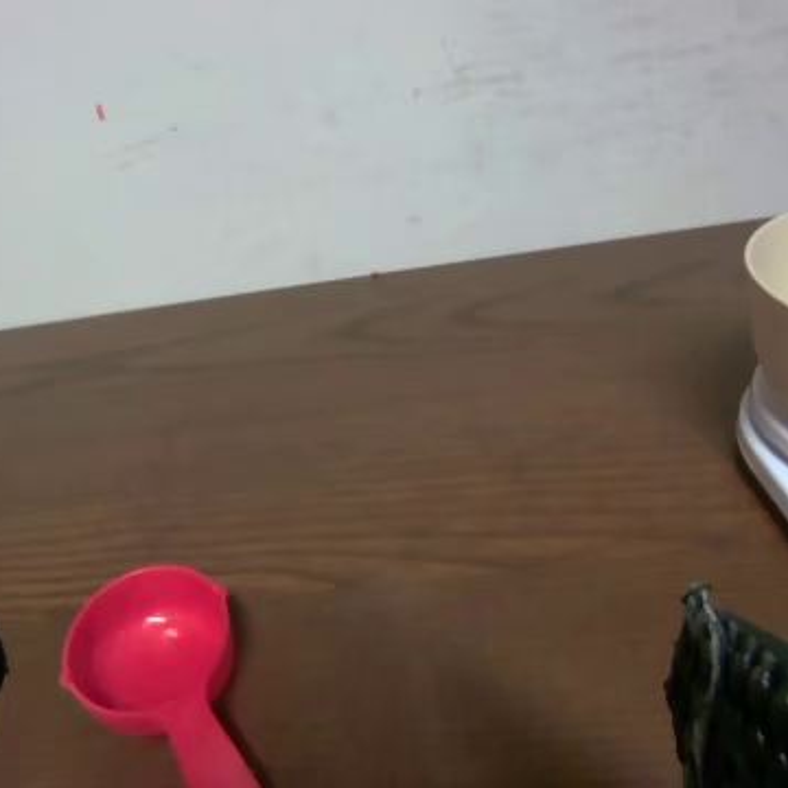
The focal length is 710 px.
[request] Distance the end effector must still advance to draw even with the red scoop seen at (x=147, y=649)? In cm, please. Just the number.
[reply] 14.5
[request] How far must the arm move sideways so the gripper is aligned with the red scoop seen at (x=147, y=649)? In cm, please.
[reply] left by 7.9
